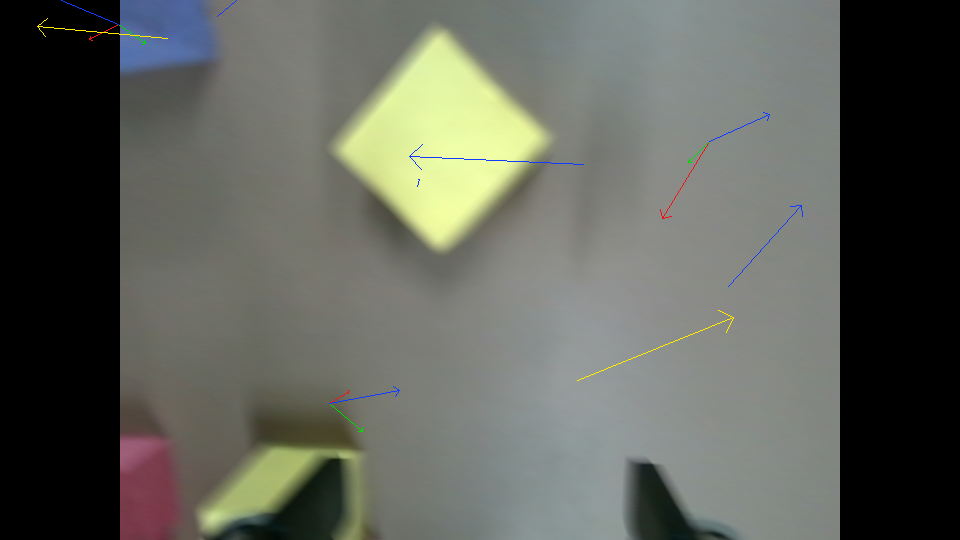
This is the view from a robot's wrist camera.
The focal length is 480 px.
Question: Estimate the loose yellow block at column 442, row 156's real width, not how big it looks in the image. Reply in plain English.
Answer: Around 6.5 centimeters, I'd say.

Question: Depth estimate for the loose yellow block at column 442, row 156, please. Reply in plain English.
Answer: I'd estimate 19.2 centimeters.

